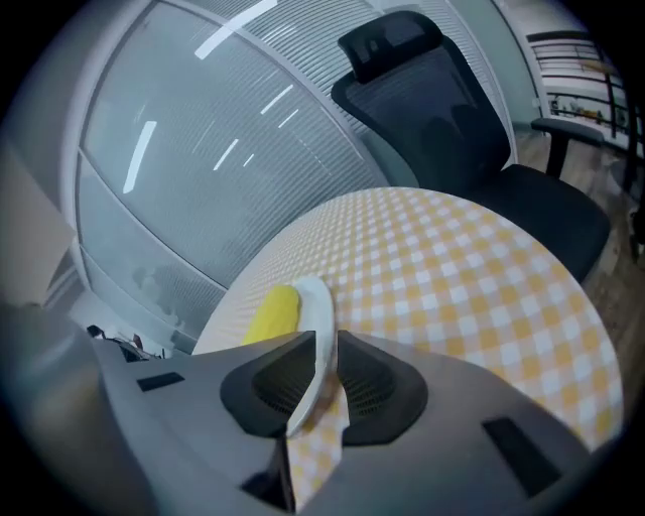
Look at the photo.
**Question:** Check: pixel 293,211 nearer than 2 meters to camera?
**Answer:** Yes.

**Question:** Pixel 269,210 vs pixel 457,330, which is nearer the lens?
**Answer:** Pixel 457,330 sits closer.

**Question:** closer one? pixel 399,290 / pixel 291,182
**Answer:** Going with pixel 399,290.

